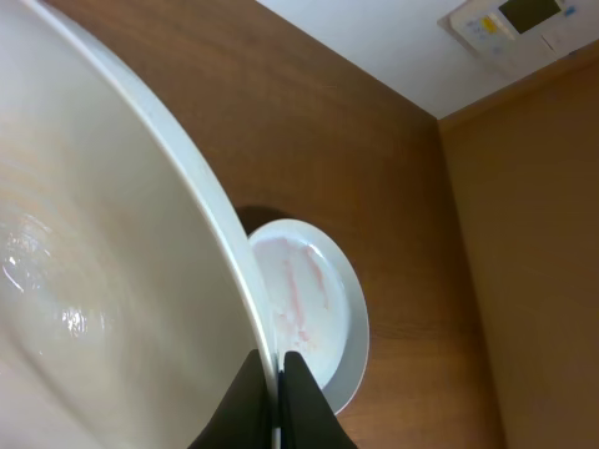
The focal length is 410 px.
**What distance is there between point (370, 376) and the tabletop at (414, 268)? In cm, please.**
19.3

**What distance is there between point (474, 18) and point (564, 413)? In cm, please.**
57.1

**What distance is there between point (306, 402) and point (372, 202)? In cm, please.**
51.2

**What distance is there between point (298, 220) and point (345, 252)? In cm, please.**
10.4

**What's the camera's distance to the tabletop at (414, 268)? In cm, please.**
59.0

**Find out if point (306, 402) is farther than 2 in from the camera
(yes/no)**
Yes.

